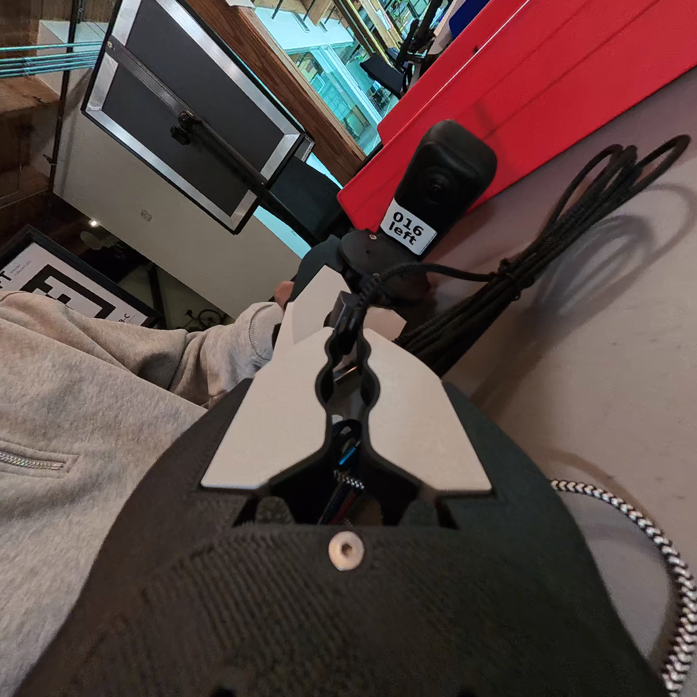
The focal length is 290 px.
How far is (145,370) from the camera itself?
0.363 metres

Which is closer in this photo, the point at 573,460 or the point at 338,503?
the point at 573,460

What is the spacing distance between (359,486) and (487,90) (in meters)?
0.285

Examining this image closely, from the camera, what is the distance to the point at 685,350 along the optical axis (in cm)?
11.2

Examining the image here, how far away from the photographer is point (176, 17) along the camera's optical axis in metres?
0.460

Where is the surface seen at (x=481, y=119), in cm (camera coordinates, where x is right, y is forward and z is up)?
(10.3, 22.6, 17.7)

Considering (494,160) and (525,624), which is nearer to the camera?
(525,624)

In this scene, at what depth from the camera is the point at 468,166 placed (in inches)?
6.07

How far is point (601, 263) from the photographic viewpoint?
0.159m

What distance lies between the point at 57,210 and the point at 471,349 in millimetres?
6650

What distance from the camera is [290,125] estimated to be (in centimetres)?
54.0

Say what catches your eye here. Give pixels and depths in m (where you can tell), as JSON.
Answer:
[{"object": "black cable", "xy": [377, 286]}, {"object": "desk", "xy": [603, 339], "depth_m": 0.136}]

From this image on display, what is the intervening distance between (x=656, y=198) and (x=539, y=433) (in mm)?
146

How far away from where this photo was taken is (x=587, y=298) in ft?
0.502

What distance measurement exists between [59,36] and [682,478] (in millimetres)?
5120

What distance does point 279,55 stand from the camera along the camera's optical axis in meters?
1.391

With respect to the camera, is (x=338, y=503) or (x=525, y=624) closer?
(x=525, y=624)

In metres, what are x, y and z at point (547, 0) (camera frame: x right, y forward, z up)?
(0.118, 0.174, 0.207)
